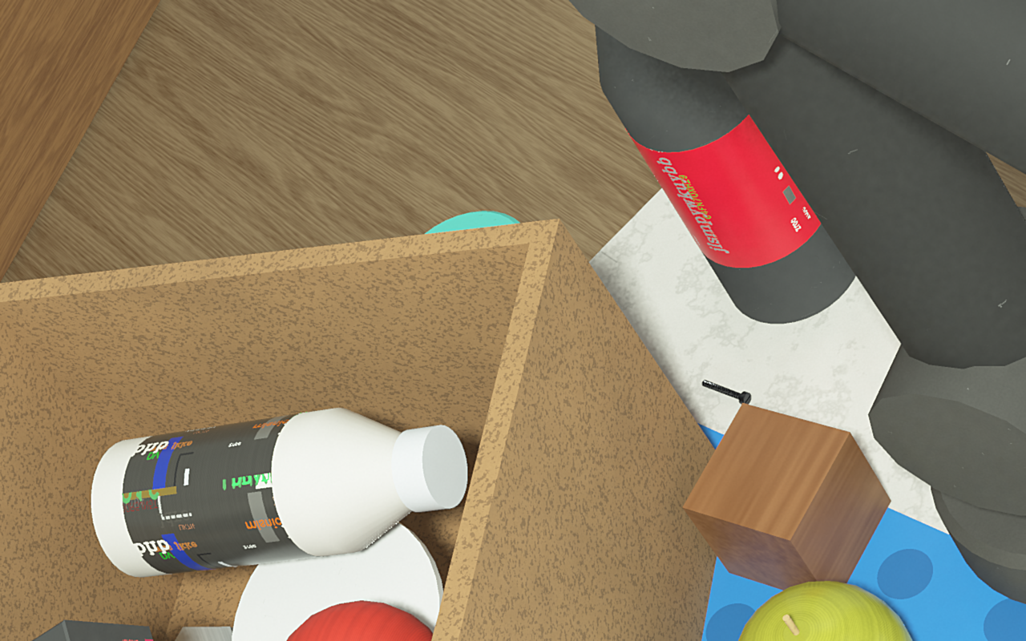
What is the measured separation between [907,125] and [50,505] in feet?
1.404

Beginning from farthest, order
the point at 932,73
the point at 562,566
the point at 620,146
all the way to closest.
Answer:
the point at 620,146
the point at 562,566
the point at 932,73

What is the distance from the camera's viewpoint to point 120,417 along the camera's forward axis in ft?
3.495

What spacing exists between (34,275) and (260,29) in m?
0.333

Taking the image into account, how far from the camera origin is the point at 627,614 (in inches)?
36.37

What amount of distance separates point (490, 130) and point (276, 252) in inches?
53.92

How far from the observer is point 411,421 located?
1019mm

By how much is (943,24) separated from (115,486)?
0.420 meters

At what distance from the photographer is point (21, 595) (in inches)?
39.92

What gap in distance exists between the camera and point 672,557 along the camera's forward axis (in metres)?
0.964

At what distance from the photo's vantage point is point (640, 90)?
3.149 ft

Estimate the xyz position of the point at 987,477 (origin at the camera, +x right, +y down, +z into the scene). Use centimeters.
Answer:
(16.2, 5.4, 87.3)

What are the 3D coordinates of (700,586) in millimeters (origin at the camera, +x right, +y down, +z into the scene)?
(72, 102, 984)

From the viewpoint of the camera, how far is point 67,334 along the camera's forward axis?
3.340 ft

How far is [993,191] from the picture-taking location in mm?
808

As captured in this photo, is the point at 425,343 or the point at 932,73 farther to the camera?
the point at 425,343

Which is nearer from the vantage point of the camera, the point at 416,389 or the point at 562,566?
the point at 562,566

